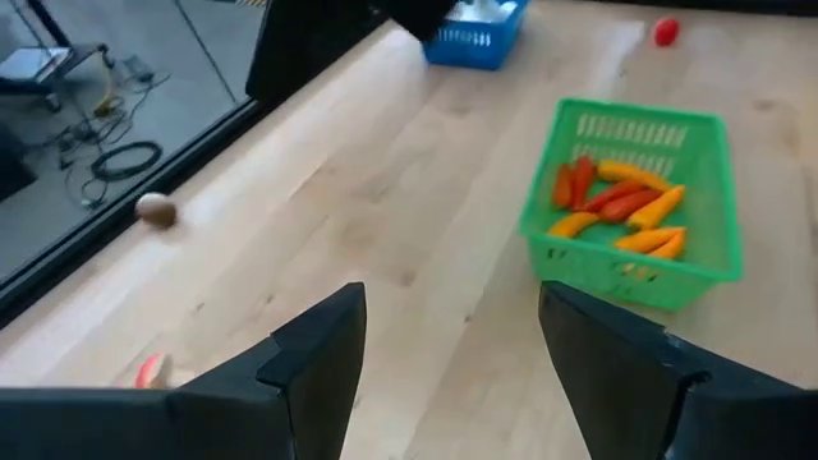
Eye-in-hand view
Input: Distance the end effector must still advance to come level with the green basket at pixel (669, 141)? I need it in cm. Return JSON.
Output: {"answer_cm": 21.8}
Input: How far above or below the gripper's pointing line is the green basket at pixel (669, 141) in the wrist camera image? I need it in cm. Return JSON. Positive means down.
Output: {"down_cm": -1.6}
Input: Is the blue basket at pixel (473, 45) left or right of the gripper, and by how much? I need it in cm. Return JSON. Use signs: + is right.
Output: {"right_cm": 5.6}
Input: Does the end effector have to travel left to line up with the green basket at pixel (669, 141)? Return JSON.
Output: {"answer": false}
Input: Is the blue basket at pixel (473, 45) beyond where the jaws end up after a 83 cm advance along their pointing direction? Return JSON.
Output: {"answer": false}
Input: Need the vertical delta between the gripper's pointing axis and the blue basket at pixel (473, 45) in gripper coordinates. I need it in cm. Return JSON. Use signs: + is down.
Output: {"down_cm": -9.6}
